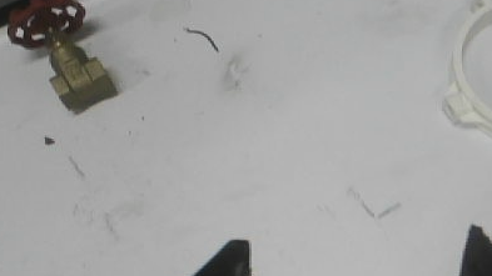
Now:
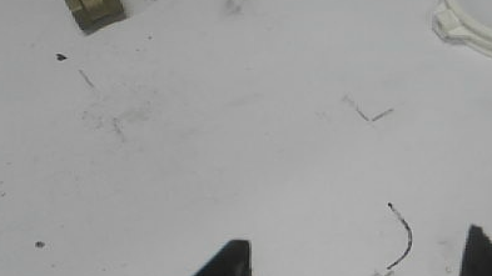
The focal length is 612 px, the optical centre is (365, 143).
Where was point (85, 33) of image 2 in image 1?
[74, 112]
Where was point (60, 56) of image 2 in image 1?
[48, 140]
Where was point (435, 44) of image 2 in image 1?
[445, 126]
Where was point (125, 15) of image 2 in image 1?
[116, 91]
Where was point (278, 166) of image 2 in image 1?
[279, 272]
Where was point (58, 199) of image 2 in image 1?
out of view
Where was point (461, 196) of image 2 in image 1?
out of view
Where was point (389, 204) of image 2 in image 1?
out of view
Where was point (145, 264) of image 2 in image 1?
out of view
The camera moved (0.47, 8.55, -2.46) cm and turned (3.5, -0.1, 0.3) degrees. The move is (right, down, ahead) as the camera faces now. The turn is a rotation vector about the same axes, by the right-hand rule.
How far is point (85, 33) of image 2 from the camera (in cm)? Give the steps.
Same point in image 1: (74, 112)
Lens distortion: small
Without the rotation = (74, 112) rotated by (-3.5, 0.1, -0.3) degrees = (76, 151)
Disparity in y = 151 − 33 = 118 px
Pixels from centre = 151 − 143 = 8 px
Depth = (focal length × move down − pixels from centre × move ahead) / disparity = (612 × 8.55 − 8 × (-2.46)) / 118 = (5232.6 − (-19.68)) / 118 = 5252.28 / 118 = 44.5 cm
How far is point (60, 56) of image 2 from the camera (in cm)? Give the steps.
Same point in image 1: (48, 140)
Lens distortion: small
Without the rotation = (48, 140) rotated by (-3.5, 0.1, -0.3) degrees = (49, 179)
Disparity in y = 179 − 56 = 123 px
Pixels from centre = 179 − 143 = 36 px
Depth = (focal length × move down − pixels from centre × move ahead) / disparity = (612 × 8.55 − 36 × (-2.46)) / 123 = (5232.6 − (-88.56)) / 123 = 5321.16 / 123 = 43.3 cm
